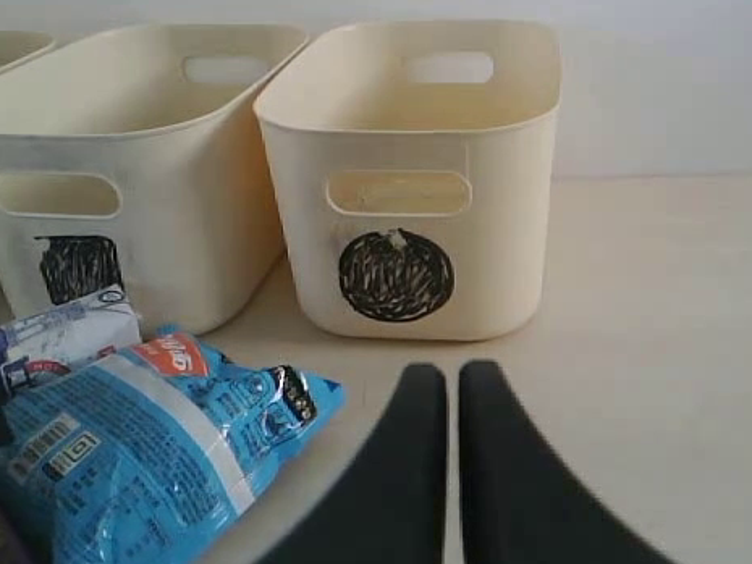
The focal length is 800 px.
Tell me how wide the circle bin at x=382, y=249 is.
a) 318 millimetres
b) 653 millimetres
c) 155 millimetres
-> c) 155 millimetres
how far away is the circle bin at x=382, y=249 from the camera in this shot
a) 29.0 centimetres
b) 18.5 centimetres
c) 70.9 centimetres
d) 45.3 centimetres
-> d) 45.3 centimetres
